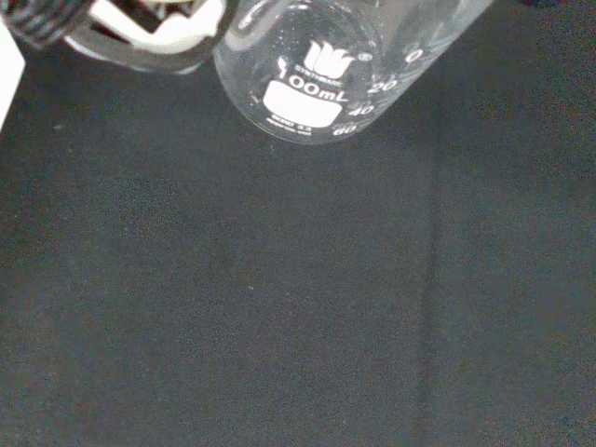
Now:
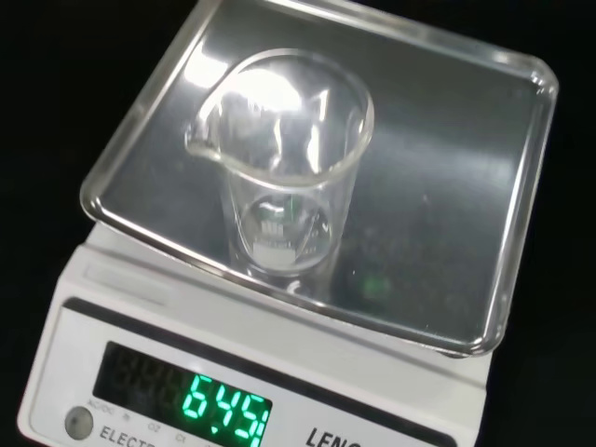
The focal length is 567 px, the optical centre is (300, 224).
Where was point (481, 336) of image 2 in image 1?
out of view
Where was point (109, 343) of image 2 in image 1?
out of view
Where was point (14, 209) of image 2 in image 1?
out of view
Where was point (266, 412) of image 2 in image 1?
out of view
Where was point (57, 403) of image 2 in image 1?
out of view
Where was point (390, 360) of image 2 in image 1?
out of view
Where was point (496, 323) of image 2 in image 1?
out of view
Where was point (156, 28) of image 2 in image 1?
out of view
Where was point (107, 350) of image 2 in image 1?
out of view
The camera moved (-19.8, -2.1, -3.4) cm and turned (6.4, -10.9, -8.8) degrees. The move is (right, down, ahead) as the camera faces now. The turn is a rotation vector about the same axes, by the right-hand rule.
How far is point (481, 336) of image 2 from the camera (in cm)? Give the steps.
In image 1: out of view, so can't triangulate
Depth ~ 23.1 cm
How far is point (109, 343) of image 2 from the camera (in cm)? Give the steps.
In image 1: out of view, so can't triangulate
Depth ~ 24.9 cm
